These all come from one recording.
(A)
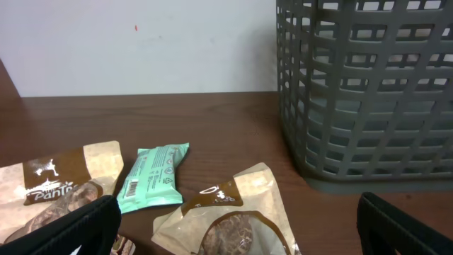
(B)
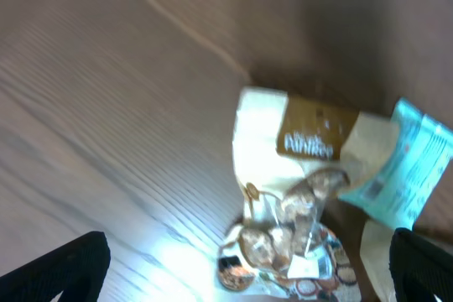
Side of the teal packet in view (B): right.
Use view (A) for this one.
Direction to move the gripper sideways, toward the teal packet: left.
